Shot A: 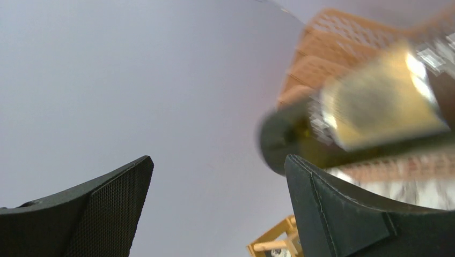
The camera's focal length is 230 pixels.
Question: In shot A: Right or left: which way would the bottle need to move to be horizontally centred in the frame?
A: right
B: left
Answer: B

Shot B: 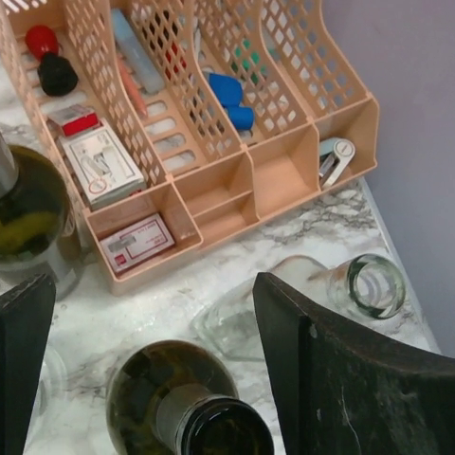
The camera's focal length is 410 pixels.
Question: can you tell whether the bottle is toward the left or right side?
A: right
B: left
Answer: B

